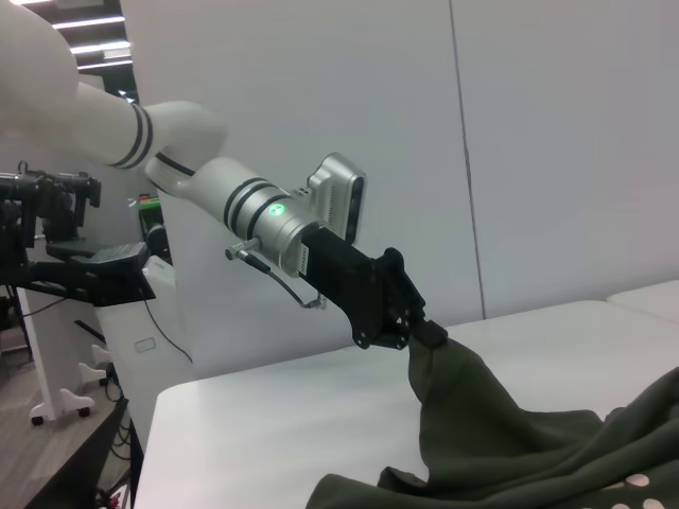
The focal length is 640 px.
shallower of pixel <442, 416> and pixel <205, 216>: pixel <442, 416>
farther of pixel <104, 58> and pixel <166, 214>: pixel <104, 58>
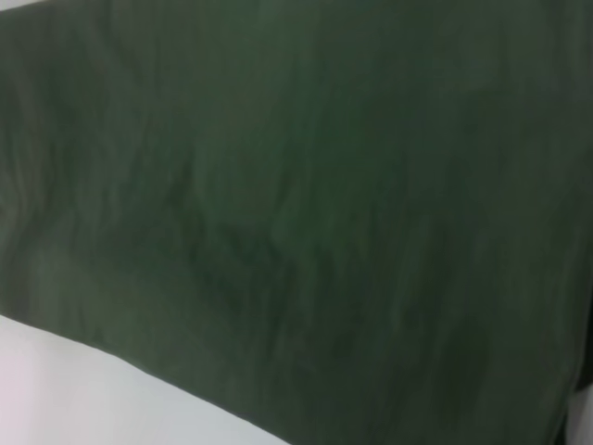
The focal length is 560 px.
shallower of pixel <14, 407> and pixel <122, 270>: pixel <122, 270>
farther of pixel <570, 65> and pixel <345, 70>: pixel <345, 70>
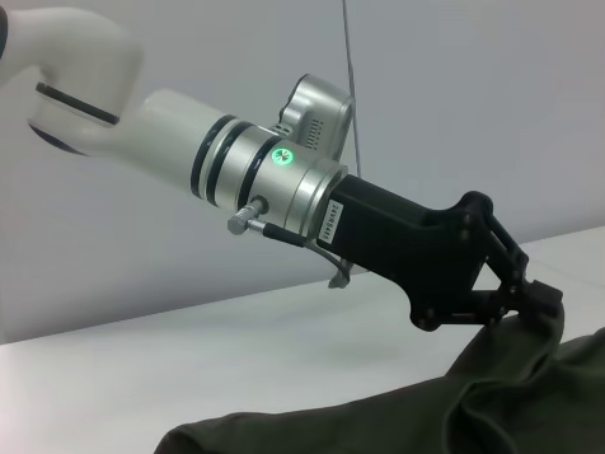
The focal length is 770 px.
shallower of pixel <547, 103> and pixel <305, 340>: pixel <305, 340>
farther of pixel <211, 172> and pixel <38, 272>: pixel <38, 272>
